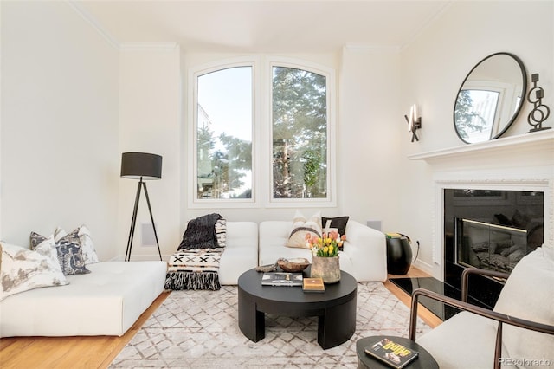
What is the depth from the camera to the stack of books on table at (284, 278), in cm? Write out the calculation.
Edge pixels: (261, 278), (302, 279)
Actual size across the line of sight ~ 34.3 cm
Size in the image = sqrt((302 - 261)**2 + (279 - 278)**2) = 41 px
Focal length ~ 270 px
Distance from the camera = focal length * actual size / size in the image = 270 * 34.3 / 41 = 225.9 cm
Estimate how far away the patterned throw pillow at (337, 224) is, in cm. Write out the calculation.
Edge pixels: (321, 220), (348, 220)
Actual size across the line of sight ~ 37.9 cm
Size in the image = 348 - 321 = 27 px
Distance from the camera = focal length * actual size / size in the image = 270 * 37.9 / 27 = 379.0 cm
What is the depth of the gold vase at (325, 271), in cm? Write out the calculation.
Edge pixels: (310, 270), (340, 270)
Actual size across the line of sight ~ 25.0 cm
Size in the image = 340 - 310 = 30 px
Distance from the camera = focal length * actual size / size in the image = 270 * 25.0 / 30 = 225.0 cm
